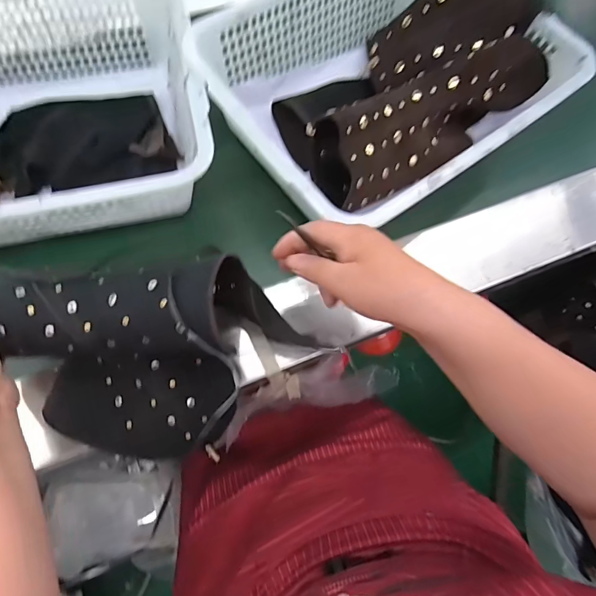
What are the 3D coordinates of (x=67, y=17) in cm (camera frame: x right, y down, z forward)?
(-27.5, -33.2, 46.3)

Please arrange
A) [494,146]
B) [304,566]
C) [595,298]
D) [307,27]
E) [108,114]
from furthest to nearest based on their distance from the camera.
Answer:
[595,298] > [307,27] > [108,114] > [494,146] > [304,566]

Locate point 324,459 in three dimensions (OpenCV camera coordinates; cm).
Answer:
(3.2, 20.0, 49.2)

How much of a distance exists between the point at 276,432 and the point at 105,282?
0.342 meters

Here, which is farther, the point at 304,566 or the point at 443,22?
the point at 443,22

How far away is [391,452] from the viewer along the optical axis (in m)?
0.491

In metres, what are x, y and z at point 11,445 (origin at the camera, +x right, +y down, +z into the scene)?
(-0.204, 0.105, 0.275)

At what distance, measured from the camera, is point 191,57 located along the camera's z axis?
1.345 ft

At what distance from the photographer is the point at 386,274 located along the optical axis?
0.265 meters

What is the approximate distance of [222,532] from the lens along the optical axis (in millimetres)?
433

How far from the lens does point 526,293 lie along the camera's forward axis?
24.91 inches

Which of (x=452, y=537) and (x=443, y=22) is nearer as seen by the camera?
(x=452, y=537)

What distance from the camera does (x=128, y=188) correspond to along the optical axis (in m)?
0.377

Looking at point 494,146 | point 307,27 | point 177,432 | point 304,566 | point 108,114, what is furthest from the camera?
point 307,27

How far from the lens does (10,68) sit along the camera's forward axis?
1.607ft

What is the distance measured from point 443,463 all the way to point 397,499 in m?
0.113

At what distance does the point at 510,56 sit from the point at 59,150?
519mm

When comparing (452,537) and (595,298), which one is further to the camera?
(595,298)

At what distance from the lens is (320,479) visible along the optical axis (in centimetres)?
45.0

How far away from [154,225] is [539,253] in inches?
17.62

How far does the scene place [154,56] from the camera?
20.38 inches

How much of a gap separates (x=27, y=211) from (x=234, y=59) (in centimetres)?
29.1

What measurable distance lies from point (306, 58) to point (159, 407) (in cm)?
47.6
